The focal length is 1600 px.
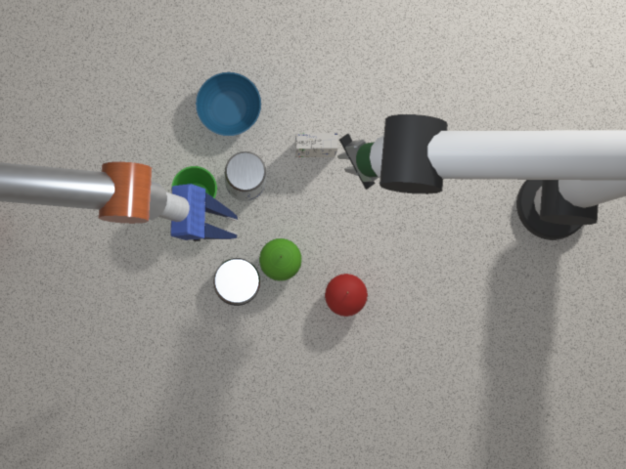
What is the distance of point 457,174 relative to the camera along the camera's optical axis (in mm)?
2534

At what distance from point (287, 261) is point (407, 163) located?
0.426 meters

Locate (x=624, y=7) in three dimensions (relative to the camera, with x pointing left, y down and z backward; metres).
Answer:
(-0.591, -0.432, -3.038)

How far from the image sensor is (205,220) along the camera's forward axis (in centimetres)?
294.4

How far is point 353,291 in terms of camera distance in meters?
2.867

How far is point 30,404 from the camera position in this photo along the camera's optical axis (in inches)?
113.47

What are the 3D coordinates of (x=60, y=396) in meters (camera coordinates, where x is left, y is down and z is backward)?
(0.456, 0.292, -2.886)

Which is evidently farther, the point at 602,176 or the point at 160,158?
the point at 160,158

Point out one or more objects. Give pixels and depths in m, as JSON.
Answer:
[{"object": "can", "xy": [245, 176], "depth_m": 2.847}]

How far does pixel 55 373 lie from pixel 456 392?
728 millimetres

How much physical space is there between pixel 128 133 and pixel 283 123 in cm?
28.7

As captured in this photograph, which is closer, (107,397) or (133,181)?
(133,181)

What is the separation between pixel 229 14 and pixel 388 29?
0.987 feet

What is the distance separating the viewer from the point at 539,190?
9.557 feet

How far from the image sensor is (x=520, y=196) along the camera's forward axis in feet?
9.655

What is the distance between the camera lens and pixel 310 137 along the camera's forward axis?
9.484 feet

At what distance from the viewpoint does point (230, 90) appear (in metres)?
2.975
